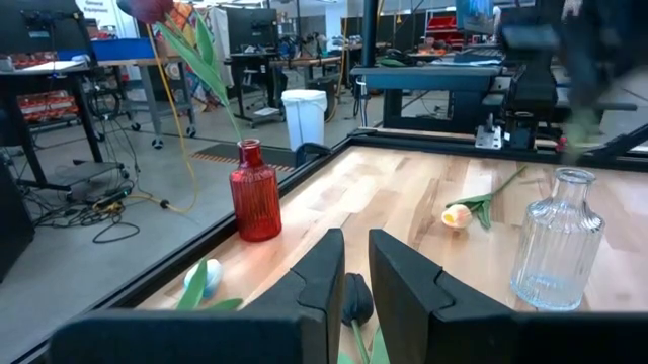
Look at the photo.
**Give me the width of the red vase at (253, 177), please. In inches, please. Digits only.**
2.2

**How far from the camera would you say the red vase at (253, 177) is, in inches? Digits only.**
15.8

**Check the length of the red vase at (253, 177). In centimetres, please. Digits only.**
13.0

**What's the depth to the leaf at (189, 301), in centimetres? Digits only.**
29.8

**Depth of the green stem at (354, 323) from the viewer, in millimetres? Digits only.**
285

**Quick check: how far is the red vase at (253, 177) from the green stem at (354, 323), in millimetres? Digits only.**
208

